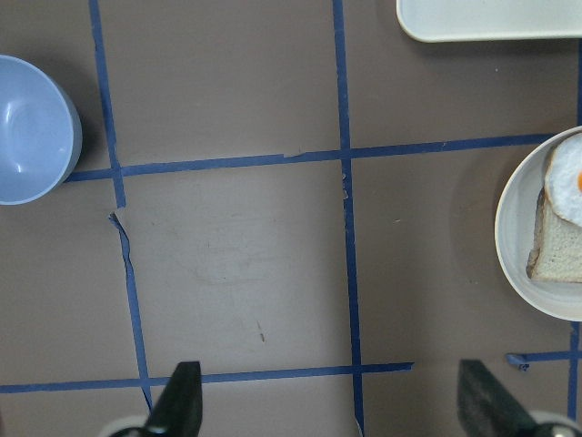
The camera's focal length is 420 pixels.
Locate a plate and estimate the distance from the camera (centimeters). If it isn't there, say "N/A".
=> [514, 228], 43.9 cm
